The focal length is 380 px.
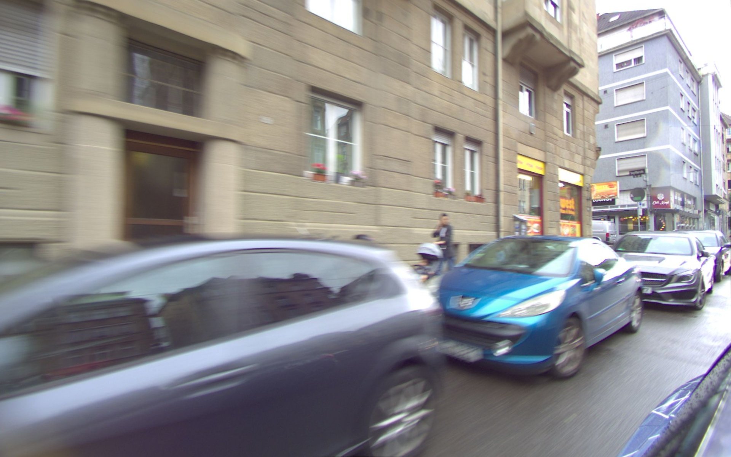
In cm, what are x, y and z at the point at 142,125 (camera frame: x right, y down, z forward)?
(-317, -137, 549)

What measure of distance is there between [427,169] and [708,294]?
6091mm

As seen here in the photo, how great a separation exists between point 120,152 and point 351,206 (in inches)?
164

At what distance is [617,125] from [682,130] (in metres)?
4.69

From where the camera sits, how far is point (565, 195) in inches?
614

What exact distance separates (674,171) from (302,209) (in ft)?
105

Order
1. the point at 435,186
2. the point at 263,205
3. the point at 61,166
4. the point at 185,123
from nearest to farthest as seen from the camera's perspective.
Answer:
the point at 61,166 → the point at 185,123 → the point at 263,205 → the point at 435,186

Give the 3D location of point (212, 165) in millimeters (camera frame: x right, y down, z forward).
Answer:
(-2349, -888, 6005)

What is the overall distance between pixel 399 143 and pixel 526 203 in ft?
28.1

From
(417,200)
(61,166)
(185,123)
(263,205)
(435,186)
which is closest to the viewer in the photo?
(61,166)

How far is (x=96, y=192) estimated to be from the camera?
498 cm

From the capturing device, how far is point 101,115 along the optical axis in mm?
4997

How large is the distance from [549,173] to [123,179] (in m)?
13.6

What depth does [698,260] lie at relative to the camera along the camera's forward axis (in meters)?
7.17

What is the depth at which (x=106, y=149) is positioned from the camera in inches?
199

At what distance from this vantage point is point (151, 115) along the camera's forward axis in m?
5.38

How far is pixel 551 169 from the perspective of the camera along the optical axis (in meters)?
14.3

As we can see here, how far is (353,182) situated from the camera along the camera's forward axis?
805cm

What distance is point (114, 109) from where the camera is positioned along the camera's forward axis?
16.7ft

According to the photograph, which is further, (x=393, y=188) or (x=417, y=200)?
(x=417, y=200)

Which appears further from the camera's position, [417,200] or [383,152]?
[417,200]

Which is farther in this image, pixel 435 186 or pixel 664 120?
pixel 664 120

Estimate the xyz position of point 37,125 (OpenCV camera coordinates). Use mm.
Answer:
(-4182, -1228, 4895)
